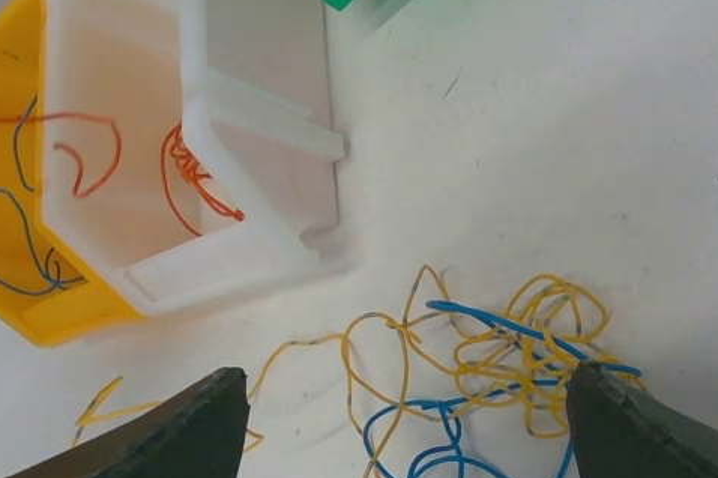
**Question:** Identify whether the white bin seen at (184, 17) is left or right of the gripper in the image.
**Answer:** left

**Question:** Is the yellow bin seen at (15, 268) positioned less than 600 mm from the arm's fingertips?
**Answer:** Yes

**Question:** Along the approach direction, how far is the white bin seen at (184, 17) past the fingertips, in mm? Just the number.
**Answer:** 145

